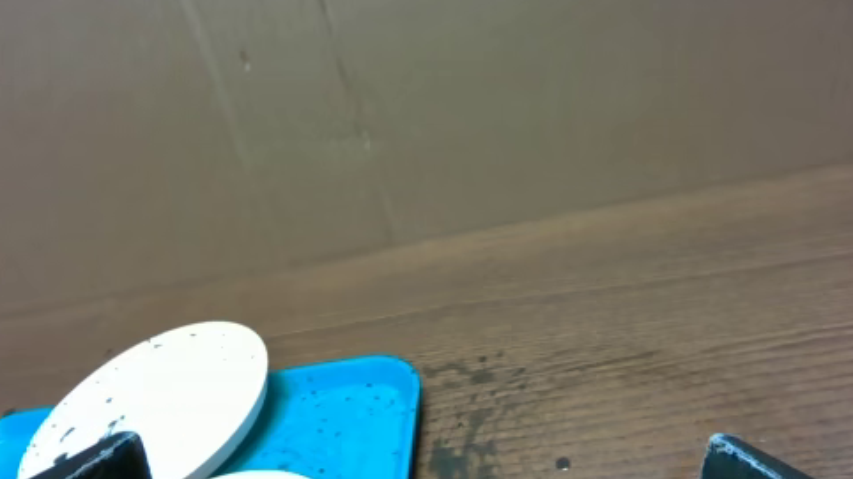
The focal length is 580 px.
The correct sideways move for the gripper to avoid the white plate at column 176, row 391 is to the right.
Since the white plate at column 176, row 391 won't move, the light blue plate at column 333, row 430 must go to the left in the image to meet it.
